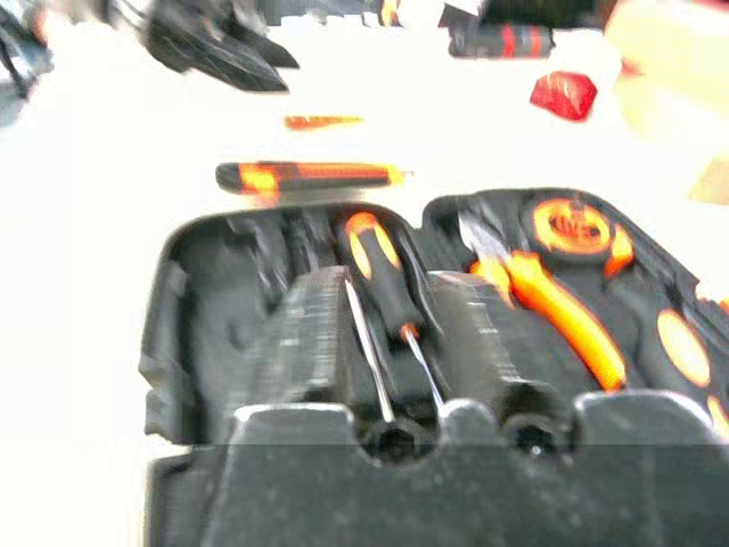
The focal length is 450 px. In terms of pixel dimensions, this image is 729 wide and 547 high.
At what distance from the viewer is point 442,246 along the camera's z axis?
25.6cm

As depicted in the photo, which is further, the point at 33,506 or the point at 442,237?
the point at 442,237

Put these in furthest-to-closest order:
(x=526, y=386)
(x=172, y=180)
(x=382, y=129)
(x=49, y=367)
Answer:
(x=382, y=129) → (x=172, y=180) → (x=49, y=367) → (x=526, y=386)

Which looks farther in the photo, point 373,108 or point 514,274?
point 373,108

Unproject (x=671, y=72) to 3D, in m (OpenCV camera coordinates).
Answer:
(0.273, -0.174, 0.388)

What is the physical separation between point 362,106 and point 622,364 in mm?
352

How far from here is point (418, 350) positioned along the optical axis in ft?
0.683

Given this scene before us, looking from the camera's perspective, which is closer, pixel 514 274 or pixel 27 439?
pixel 27 439

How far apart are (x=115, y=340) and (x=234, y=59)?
0.684 feet

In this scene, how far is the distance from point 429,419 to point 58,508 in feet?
0.474

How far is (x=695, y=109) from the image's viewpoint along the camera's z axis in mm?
366

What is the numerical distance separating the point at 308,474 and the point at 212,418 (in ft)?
0.505

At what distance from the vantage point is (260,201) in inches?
12.08

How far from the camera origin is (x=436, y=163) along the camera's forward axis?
38.6 centimetres

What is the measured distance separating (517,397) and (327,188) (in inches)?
10.45

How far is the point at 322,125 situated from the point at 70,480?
333 mm

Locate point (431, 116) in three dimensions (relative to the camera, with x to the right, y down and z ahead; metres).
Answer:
(0.074, -0.158, 0.459)

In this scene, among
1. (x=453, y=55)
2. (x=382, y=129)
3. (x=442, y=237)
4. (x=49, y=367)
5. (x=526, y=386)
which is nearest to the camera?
(x=526, y=386)

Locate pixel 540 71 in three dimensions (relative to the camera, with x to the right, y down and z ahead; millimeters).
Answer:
(245, -269, 600)

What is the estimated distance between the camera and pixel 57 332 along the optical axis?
21.9cm

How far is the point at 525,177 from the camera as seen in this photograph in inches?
15.20

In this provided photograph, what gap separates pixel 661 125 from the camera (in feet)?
1.282

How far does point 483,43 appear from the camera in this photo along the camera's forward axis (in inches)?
22.24
